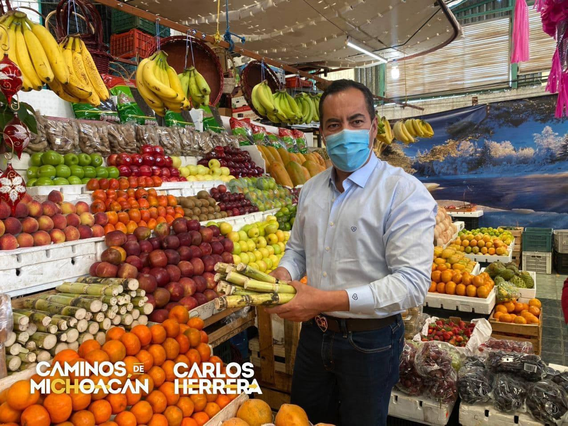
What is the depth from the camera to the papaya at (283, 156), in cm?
599.6
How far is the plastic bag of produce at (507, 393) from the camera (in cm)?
243.9
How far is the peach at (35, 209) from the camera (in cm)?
241.8
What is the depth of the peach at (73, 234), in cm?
252.7
